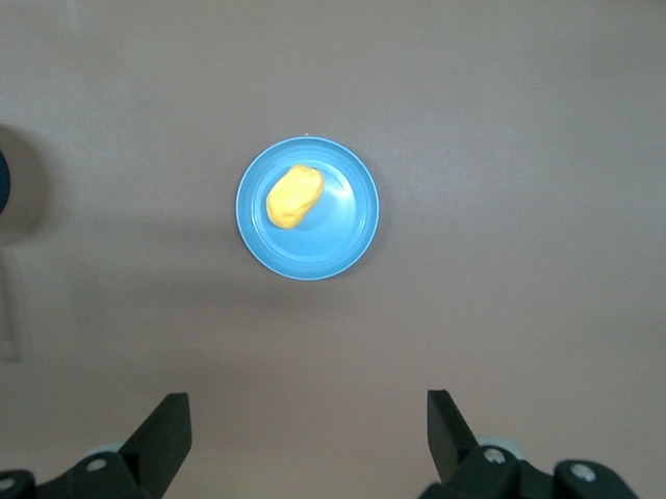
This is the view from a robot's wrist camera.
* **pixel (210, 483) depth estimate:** 63.9cm.
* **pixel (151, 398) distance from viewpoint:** 62.1cm.
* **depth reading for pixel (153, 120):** 56.4cm.
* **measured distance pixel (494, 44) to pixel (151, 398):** 72.2cm.
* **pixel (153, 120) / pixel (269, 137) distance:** 16.5cm.
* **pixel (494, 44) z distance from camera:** 54.4cm.
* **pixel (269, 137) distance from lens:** 56.6cm.
